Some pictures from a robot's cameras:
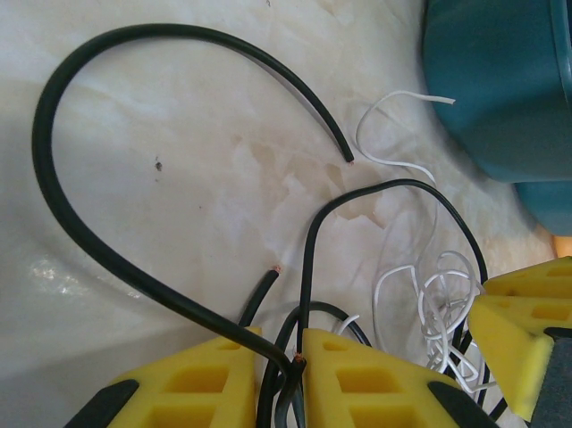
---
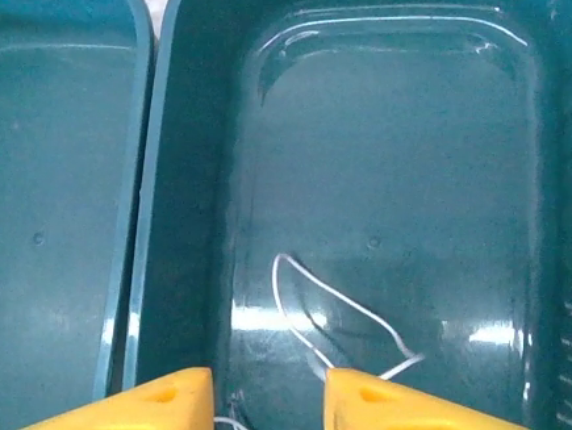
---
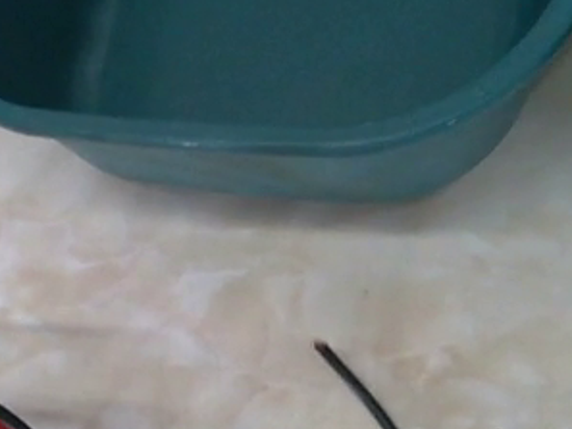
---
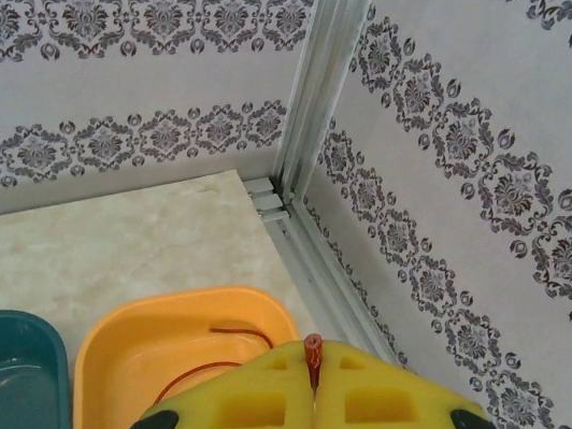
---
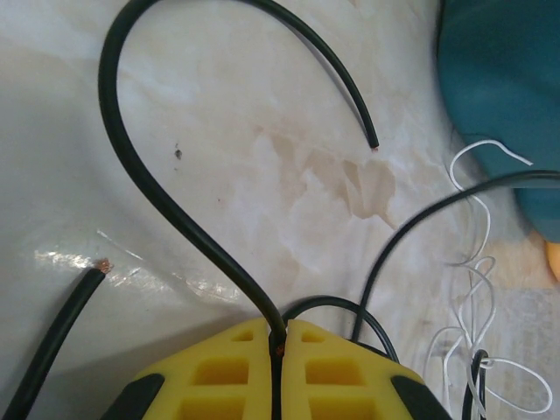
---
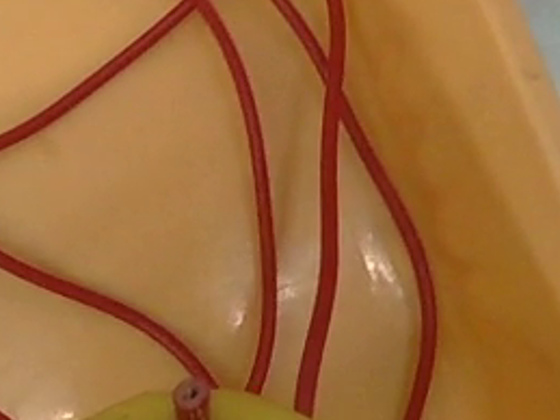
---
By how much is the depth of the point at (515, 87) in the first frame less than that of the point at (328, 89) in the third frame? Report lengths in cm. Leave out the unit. 7.4
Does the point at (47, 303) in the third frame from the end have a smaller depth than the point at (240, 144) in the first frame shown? no
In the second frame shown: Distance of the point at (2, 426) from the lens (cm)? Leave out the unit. 25.5
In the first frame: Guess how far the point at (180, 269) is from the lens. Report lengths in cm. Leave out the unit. 9.3
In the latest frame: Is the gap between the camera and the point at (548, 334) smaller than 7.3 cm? no
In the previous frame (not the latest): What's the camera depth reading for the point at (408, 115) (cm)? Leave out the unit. 16.6
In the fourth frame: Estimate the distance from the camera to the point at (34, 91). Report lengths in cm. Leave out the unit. 36.0
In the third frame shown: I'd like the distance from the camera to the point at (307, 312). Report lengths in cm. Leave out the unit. 21.4
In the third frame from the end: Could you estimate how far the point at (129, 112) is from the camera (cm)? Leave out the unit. 41.3
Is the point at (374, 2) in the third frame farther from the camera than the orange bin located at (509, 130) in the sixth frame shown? yes
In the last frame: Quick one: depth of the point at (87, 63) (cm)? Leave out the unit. 18.6
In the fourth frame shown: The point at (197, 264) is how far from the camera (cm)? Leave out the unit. 44.5
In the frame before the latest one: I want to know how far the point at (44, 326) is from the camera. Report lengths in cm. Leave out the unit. 6.3
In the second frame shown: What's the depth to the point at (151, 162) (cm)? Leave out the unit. 18.8
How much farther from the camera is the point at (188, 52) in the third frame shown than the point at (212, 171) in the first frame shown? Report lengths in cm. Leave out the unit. 14.8
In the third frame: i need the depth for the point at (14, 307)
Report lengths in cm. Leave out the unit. 23.4
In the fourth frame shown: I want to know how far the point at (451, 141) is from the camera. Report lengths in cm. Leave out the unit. 33.4
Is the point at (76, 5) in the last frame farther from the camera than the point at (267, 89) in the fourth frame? no
